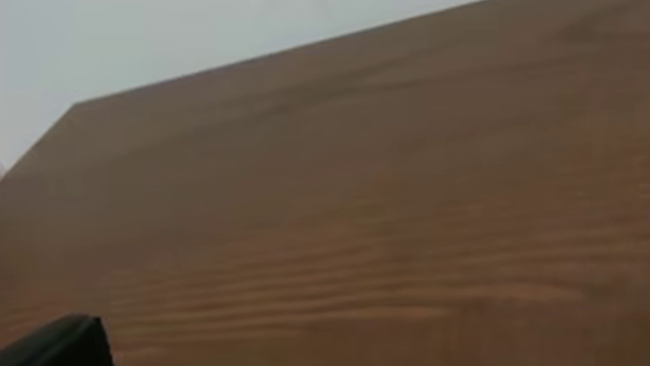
**Question:** Distance between the point at (417, 208) and the point at (596, 60) please
Measure in inches.
**Answer:** 6.4

**Question:** Distance between the point at (351, 278) and the point at (29, 250) please
Measure in inches.
**Answer:** 10.9

**Question:** Distance between the point at (327, 151) and the point at (27, 42) please
Measure in inches.
**Answer:** 16.6

**Question:** ok so the point at (576, 237) and the point at (327, 151), which one is further away from the camera in this shot
**Answer:** point at (327, 151)

**Question:** How far is the point at (27, 42) from me, looking through this camera, in inches?
**Answer:** 30.0

**Question:** What's the camera depth reading for the point at (417, 208), in inches?
**Answer:** 15.9

